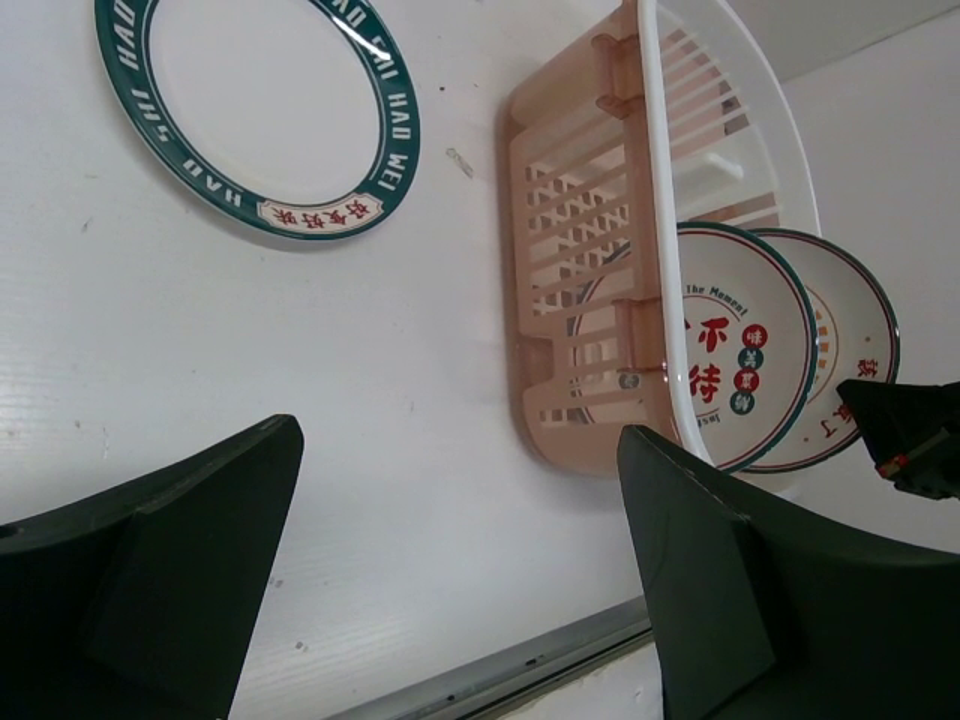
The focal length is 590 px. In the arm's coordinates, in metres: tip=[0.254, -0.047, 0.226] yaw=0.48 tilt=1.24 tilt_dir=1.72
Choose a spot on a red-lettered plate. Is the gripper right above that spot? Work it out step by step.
Red-lettered plate: at (743, 353)
Where the gripper would land: (180, 462)
Offset right in the picture ~ 0.332 m
Offset up in the picture ~ 0.089 m
Picture right, in the arm's axes = (cos(yaw), sin(yaw)) = (cos(0.48), sin(0.48)) = (0.887, 0.462)
Picture up, in the arm's axes = (-sin(yaw), cos(yaw)) = (-0.462, 0.887)
Move = offset right * picture right + offset up * picture up = 0.332 * (0.887, 0.462) + 0.089 * (-0.462, 0.887) = (0.253, 0.232) m
Target = tip + move = (0.254, -0.047) + (0.253, 0.232) = (0.507, 0.185) m
Length of the move = sqrt(0.253**2 + 0.232**2) = 0.343 m
Lined up (within 0.02 m)? 0.343 >= 0.02, so no
